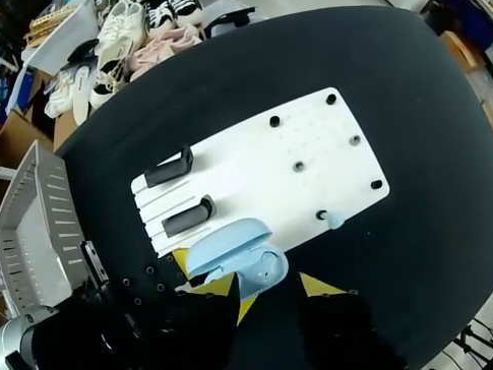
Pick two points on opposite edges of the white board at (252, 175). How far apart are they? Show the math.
Physical size ~ 15.7 cm
Endpoints: (230, 128), (287, 250)
Size in pixels = sqrt((287 - 230)**2 + (250 - 128)**2) = 135 px
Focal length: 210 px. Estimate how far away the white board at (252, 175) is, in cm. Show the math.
Depth = focal length * physical size / size in pixels = 210 * 15.7 / 135 = 24.4 cm
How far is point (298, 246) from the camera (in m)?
0.244
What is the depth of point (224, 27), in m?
0.844
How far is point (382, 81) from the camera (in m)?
0.263
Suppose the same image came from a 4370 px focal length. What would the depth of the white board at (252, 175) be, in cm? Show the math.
Depth = focal length * physical size / size in pixels = 4370 * 15.7 / 135 = 508.2 cm
